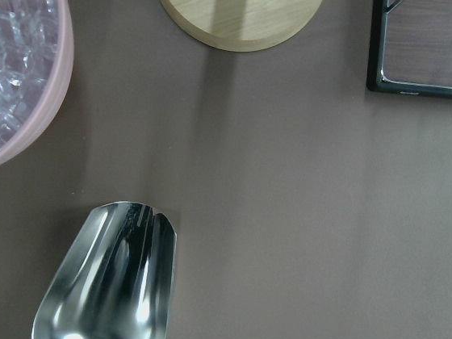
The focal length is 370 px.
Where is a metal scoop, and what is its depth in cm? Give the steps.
Location: (98, 331)
Edges: (48, 289), (169, 304)
Span in pixels = sqrt((169 - 48)^2 + (304 - 289)^2) = 122 px
True span: about 9.2 cm
Depth = focal length * true span / span in pixels = 370 * 9.2 / 122 = 27.9 cm
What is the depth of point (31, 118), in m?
0.215
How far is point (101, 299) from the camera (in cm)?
29.0
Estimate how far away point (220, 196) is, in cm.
31.7
